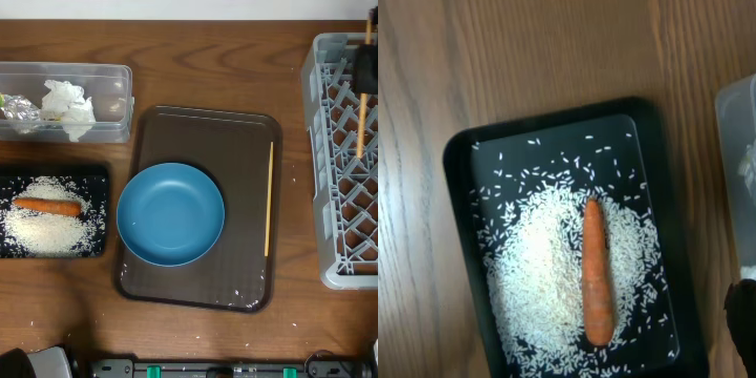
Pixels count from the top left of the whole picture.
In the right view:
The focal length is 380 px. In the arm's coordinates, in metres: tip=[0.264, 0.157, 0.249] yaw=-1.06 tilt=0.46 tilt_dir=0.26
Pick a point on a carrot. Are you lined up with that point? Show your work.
Carrot: at (597, 273)
Spot straight below the gripper: (511, 201)
Error right in the picture ≈ 0.078 m
Error up in the picture ≈ -0.065 m
Picture right, in the arm's axes = (cos(yaw), sin(yaw)) = (cos(-1.06), sin(-1.06)) = (0.489, -0.872)
Picture up, in the arm's axes = (-sin(yaw), cos(yaw)) = (0.872, 0.489)
Move = error right * picture right + error up * picture up = 0.078 * (0.489, -0.872) + (-0.065) * (0.872, 0.489) = (-0.019, -0.100) m
Target = tip + move = (0.264, 0.157) + (-0.019, -0.100) = (0.245, 0.057) m
Length of the move = sqrt((-0.019)^2 + (-0.100)^2) = 0.102 m
Lined up (within 0.02 m)? 0.102 >= 0.02, so no
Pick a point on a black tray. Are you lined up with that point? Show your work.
Black tray: at (460, 192)
Spot straight below the gripper: (511, 201)
Error right in the picture ≈ -0.046 m
Error up in the picture ≈ 0.008 m
Picture right, in the arm's axes = (cos(yaw), sin(yaw)) = (cos(-1.06), sin(-1.06)) = (0.489, -0.872)
Picture up, in the arm's axes = (-sin(yaw), cos(yaw)) = (0.872, 0.489)
Move = error right * picture right + error up * picture up = -0.046 * (0.489, -0.872) + 0.008 * (0.872, 0.489) = (-0.016, 0.044) m
Target = tip + move = (0.264, 0.157) + (-0.016, 0.044) = (0.248, 0.201) m
Length of the move = sqrt((-0.016)^2 + 0.044^2) = 0.047 m
Lined up (within 0.02 m)? 0.047 >= 0.02, so no
